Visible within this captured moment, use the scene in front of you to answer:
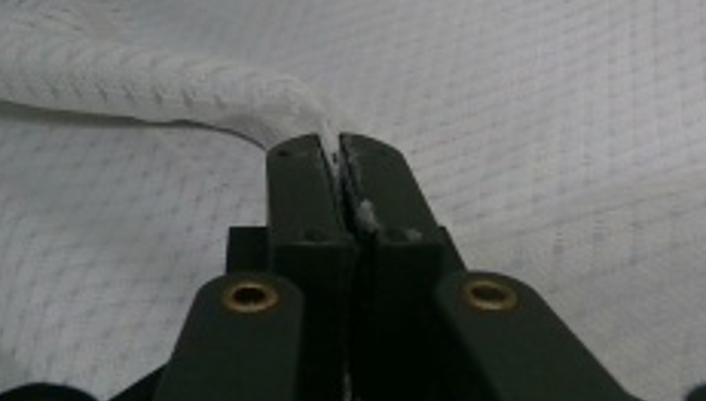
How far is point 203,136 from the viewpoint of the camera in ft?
0.55

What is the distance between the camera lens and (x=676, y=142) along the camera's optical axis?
0.18 m

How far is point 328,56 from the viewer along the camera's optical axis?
7.90 inches

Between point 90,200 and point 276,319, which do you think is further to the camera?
point 90,200

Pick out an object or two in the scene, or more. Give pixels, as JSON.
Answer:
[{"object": "mesh bag", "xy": [621, 19]}]

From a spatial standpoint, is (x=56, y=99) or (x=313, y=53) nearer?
(x=56, y=99)

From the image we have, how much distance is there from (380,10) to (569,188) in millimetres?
84

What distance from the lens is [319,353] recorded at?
8.2cm

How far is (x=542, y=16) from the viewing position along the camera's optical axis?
0.689 feet

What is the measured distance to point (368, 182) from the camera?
0.308ft

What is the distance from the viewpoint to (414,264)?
0.08 meters

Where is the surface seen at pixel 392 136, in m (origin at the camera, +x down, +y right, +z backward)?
(-0.018, 0.010, -0.182)

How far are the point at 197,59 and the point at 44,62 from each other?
0.04m

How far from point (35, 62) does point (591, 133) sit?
149 mm

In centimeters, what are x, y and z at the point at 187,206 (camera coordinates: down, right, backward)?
(0.1, -4.0, -15.9)

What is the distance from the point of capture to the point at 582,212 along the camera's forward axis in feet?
0.55

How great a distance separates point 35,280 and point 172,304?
36 millimetres
